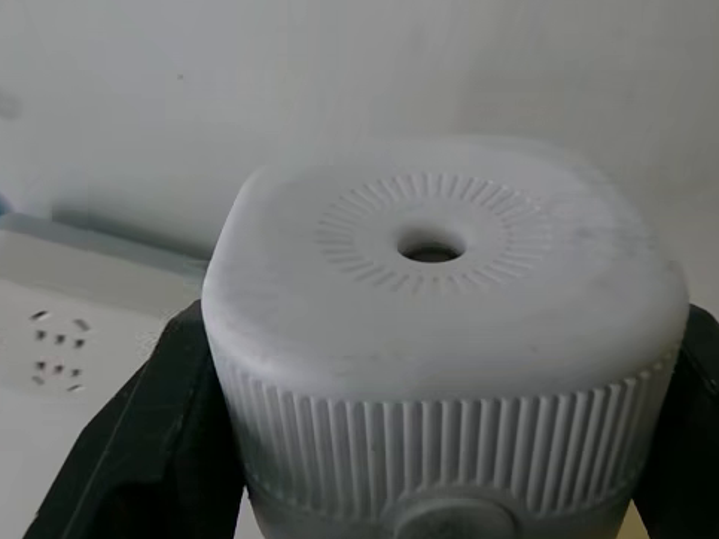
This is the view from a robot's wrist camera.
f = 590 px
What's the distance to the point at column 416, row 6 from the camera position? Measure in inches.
5.8

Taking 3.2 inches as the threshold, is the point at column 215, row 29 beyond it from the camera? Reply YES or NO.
YES

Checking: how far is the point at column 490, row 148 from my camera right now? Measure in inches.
3.6

